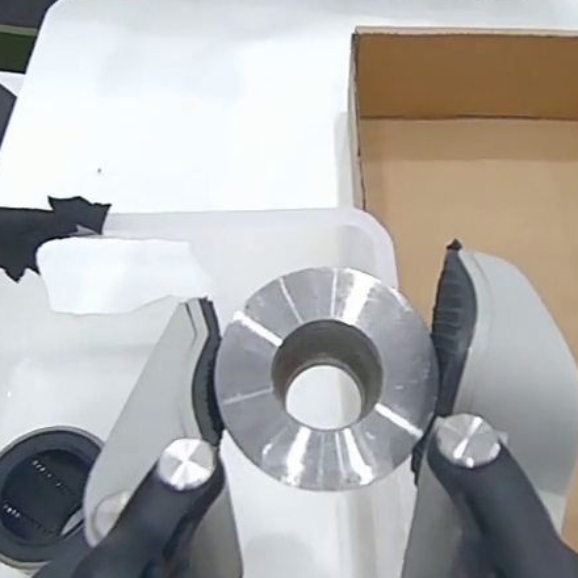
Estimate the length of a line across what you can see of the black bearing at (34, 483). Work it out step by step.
Physical size: about 4.9 cm
Endpoints: (12, 567), (49, 429)
Apparent size = sqrt((49 - 12)^2 + (567 - 429)^2) = 143 px
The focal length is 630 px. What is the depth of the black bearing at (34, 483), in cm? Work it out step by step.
Depth = focal length * physical size / apparent size = 630 * 4.9 / 143 = 21.6 cm
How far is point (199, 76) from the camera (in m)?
0.457
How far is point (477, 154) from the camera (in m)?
0.418
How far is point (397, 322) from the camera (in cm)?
11.8
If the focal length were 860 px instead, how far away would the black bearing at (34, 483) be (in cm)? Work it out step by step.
Depth = focal length * physical size / apparent size = 860 * 4.9 / 143 = 29.5 cm
